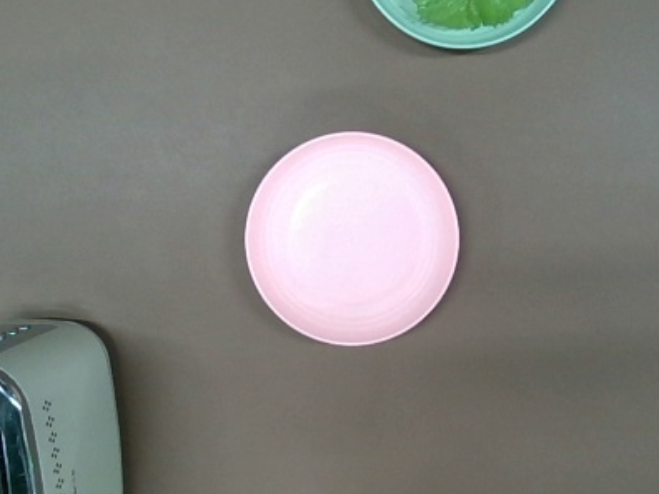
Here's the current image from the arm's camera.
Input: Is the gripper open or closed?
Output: No gripper is visible.
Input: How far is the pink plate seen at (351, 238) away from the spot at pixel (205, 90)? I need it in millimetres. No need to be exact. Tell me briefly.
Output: That's roughly 197 millimetres.
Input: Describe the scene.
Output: An empty pink plate sits near the middle of a plain brownish-grey surface. Part of a green plate holding leafy greens is visible at the top edge. At the lower left is part of a pale appliance that looks like a toaster.
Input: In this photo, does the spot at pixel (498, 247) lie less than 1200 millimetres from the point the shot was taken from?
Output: Yep
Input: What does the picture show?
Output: A top-down view of a brownish-grey surface with an empty pink plate, part of a green plate with leafy greens, and part of what looks like a toaster.
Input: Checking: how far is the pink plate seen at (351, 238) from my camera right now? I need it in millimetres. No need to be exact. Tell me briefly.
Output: Looks like 624 millimetres.
